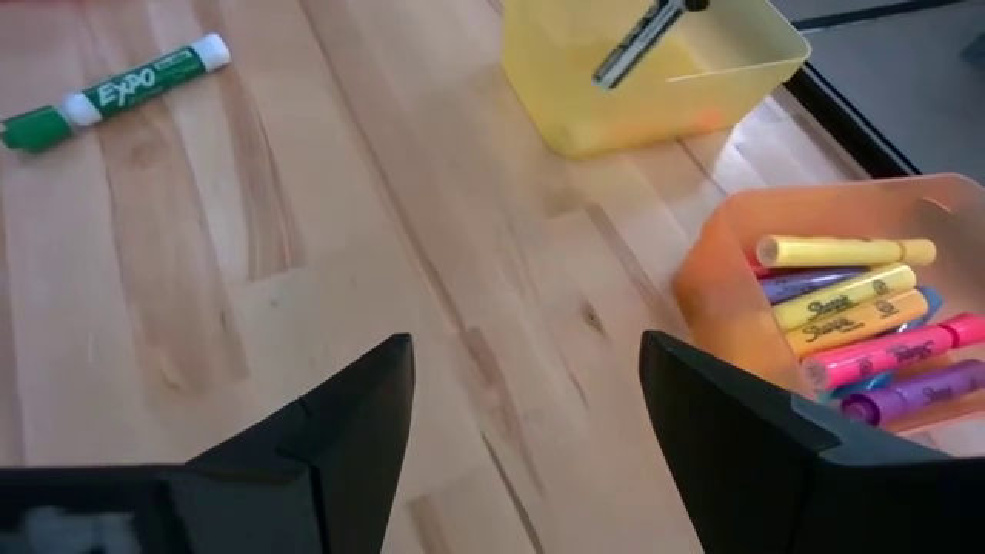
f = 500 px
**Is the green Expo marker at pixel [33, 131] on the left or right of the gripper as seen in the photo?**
Left

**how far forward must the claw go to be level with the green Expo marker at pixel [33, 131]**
17.2 cm

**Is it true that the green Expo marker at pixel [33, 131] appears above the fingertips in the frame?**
Yes

